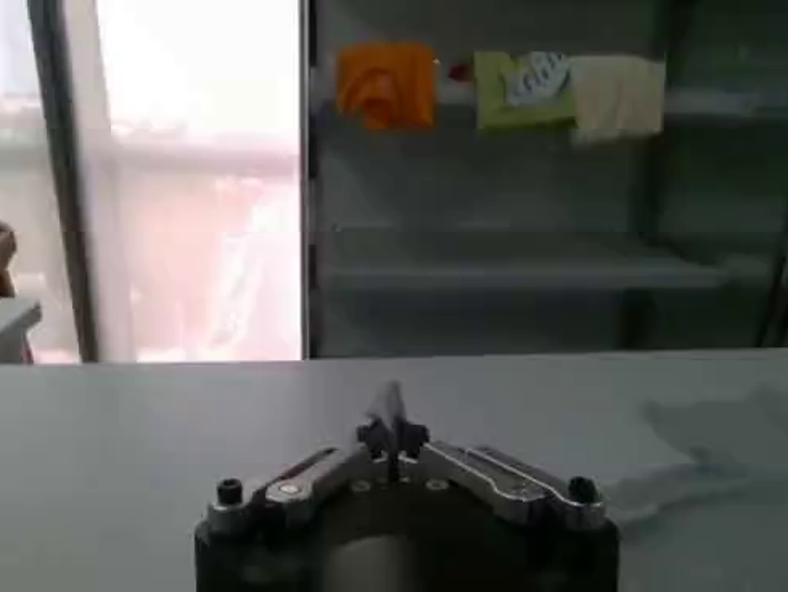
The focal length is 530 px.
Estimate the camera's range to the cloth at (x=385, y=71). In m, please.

0.939

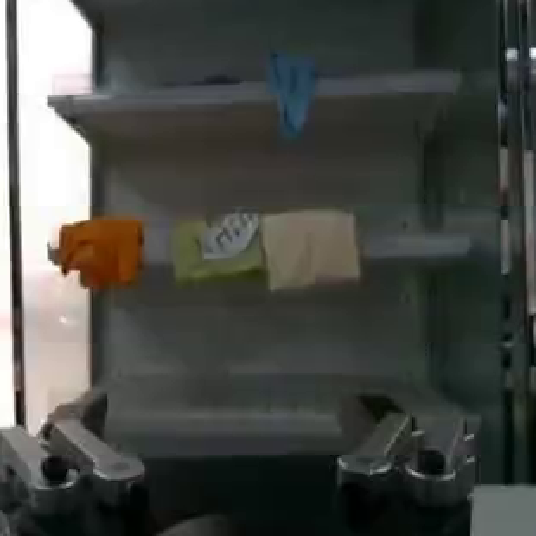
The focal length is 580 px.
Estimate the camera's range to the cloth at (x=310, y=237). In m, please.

1.179

